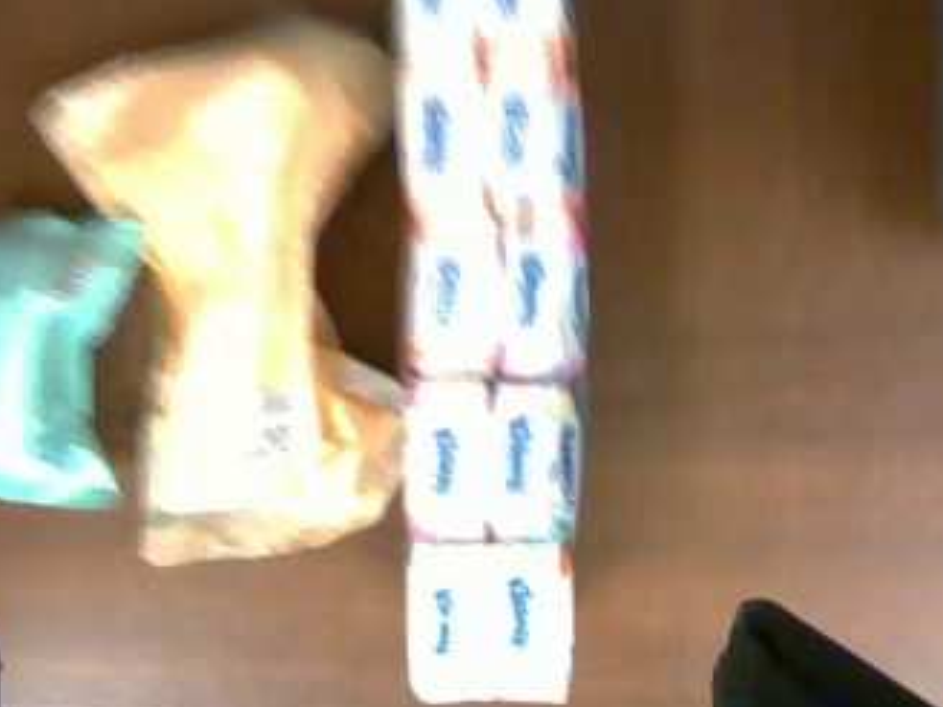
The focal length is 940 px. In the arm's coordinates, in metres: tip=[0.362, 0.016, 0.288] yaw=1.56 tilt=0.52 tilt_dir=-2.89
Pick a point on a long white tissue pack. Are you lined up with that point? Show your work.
Long white tissue pack: pixel (484, 283)
Spot straight below the gripper: (490, 456)
Error right in the image ≈ -0.002 m
Error up in the image ≈ 0.059 m
Image right, in the arm's axes = (cos(yaw), sin(yaw)) = (cos(1.56), sin(1.56)) = (0.011, 1.000)
Image up, in the arm's axes = (-sin(yaw), cos(yaw)) = (-1.000, 0.011)
Move = error right · image right + error up · image up = -0.002 · (0.011, 1.000) + 0.059 · (-1.000, 0.011) = (-0.059, -0.001) m
Target = tip + move = (0.362, 0.016) + (-0.059, -0.001) = (0.303, 0.015) m
Length of the move = √((-0.059)² + (-0.001)²) = 0.059 m
Lined up (within 0.02 m)? 0.059 ≥ 0.02, so no
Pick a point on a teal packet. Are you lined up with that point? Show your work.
Teal packet: pixel (33, 354)
Spot straight below the gripper: (490, 456)
Error right in the image ≈ -0.182 m
Error up in the image ≈ 0.034 m
Image right, in the arm's axes = (cos(yaw), sin(yaw)) = (cos(1.56), sin(1.56)) = (0.011, 1.000)
Image up, in the arm's axes = (-sin(yaw), cos(yaw)) = (-1.000, 0.011)
Move = error right · image right + error up · image up = -0.182 · (0.011, 1.000) + 0.034 · (-1.000, 0.011) = (-0.036, -0.182) m
Target = tip + move = (0.362, 0.016) + (-0.036, -0.182) = (0.326, -0.166) m
Length of the move = √((-0.036)² + (-0.182)²) = 0.186 m
Lined up (within 0.02 m)? 0.186 ≥ 0.02, so no
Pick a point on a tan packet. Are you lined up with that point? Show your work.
Tan packet: pixel (242, 297)
Spot straight below the gripper: (490, 456)
Error right in the image ≈ -0.100 m
Error up in the image ≈ 0.058 m
Image right, in the arm's axes = (cos(yaw), sin(yaw)) = (cos(1.56), sin(1.56)) = (0.011, 1.000)
Image up, in the arm's axes = (-sin(yaw), cos(yaw)) = (-1.000, 0.011)
Move = error right · image right + error up · image up = -0.100 · (0.011, 1.000) + 0.058 · (-1.000, 0.011) = (-0.059, -0.099) m
Target = tip + move = (0.362, 0.016) + (-0.059, -0.099) = (0.303, -0.083) m
Length of the move = √((-0.059)² + (-0.099)²) = 0.115 m
Lined up (within 0.02 m)? 0.115 ≥ 0.02, so no
